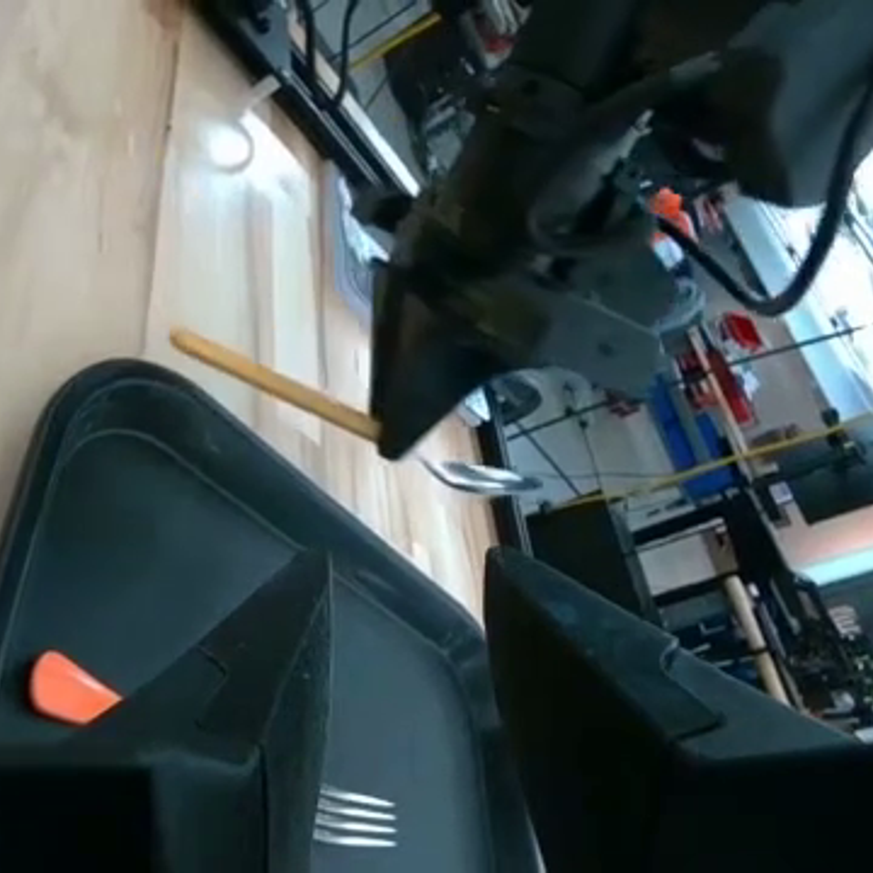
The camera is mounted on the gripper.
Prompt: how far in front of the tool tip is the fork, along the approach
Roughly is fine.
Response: 16 centimetres

